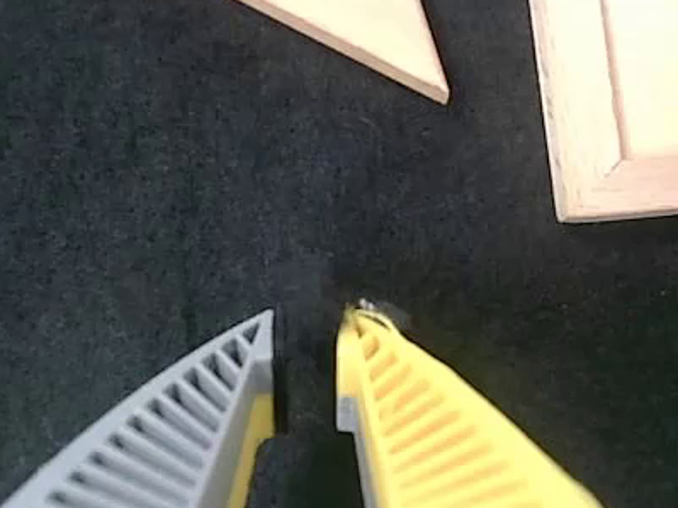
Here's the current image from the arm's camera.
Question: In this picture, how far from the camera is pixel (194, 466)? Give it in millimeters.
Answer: 92 mm

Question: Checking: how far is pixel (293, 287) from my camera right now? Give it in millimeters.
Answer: 139 mm

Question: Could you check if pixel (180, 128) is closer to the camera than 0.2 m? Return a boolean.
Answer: true

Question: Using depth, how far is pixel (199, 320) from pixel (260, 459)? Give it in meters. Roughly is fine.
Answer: 0.03 m

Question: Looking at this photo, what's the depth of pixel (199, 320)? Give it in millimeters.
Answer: 140 mm

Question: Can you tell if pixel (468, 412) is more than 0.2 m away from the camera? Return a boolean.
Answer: false

